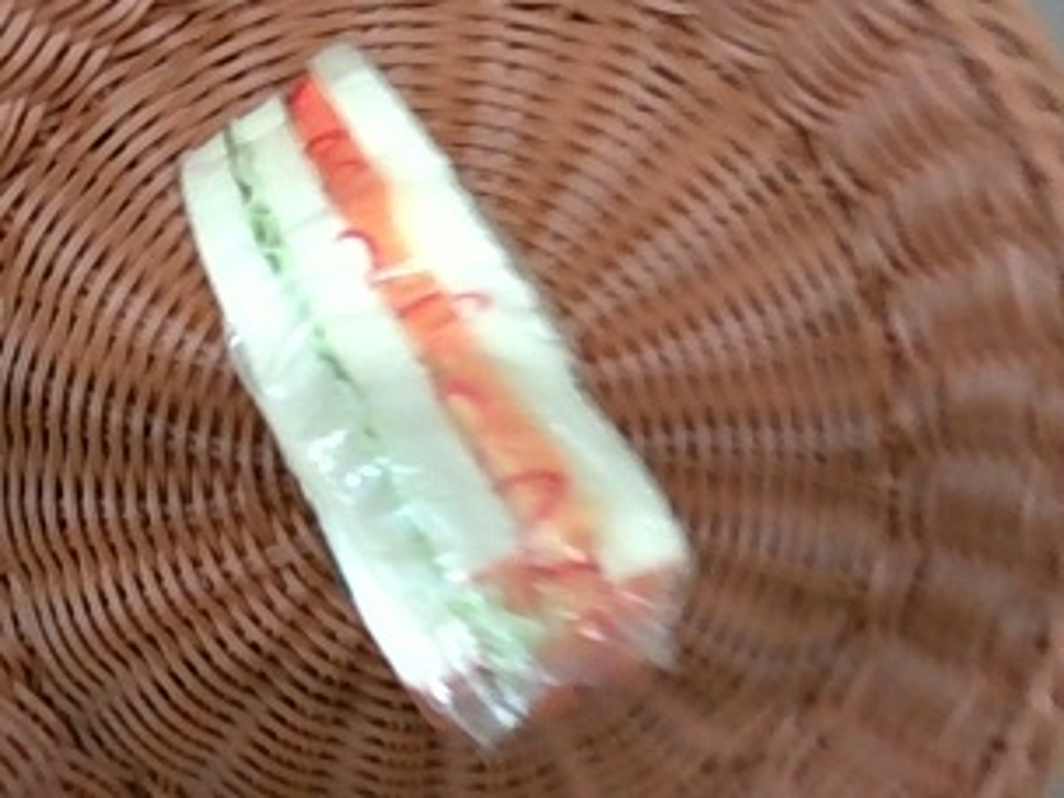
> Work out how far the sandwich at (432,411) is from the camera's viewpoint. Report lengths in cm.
21.4
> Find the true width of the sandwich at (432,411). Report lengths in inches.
2.0
